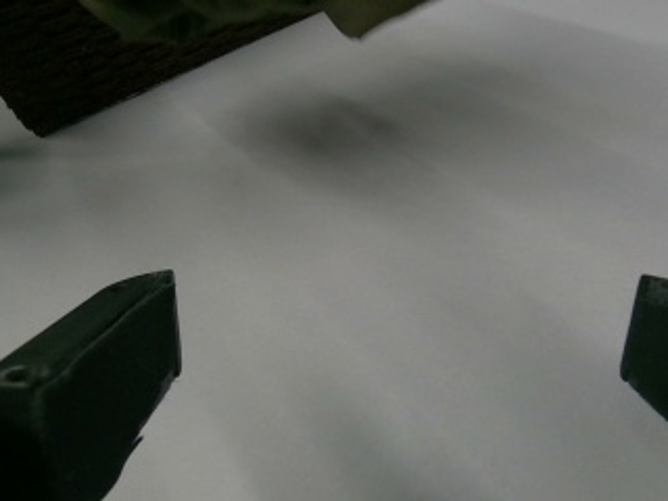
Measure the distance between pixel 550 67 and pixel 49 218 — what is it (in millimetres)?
330

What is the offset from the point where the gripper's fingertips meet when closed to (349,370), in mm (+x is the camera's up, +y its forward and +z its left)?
(-39, 62, 8)

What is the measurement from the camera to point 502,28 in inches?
13.39

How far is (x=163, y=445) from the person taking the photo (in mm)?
168

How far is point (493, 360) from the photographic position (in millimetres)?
164

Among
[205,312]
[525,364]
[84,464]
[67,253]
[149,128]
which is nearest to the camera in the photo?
[84,464]

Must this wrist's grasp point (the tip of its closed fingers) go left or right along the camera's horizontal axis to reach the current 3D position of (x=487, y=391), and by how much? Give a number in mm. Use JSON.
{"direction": "right", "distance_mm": 40}

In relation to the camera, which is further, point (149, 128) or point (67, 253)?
point (149, 128)

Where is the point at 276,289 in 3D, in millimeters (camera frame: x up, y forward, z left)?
(-18, 208, 26)

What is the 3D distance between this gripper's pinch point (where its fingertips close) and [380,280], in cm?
8.8

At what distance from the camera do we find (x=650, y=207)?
0.647ft

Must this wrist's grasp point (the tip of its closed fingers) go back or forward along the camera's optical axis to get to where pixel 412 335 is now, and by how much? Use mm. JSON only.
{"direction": "forward", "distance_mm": 67}

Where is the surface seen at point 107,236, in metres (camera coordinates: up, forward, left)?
(0.008, 0.258, 0.126)

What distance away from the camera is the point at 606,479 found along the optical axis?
131 mm

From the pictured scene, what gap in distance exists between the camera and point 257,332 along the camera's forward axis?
0.194 m

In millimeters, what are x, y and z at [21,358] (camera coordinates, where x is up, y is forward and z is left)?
(-14, 63, 42)

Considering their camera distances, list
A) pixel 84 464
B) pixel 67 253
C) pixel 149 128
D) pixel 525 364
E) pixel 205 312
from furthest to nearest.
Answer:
pixel 149 128 > pixel 67 253 > pixel 205 312 > pixel 525 364 > pixel 84 464

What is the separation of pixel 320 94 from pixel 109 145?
0.505 feet

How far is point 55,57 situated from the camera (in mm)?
325

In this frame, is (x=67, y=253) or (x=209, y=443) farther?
(x=67, y=253)

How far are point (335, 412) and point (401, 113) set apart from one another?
19.4 centimetres

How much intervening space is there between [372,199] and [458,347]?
0.096 m

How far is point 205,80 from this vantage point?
371 mm

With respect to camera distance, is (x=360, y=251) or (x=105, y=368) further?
(x=360, y=251)

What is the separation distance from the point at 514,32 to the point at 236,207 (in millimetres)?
248

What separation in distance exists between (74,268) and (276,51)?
0.242 meters

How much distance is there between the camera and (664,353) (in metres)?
0.076
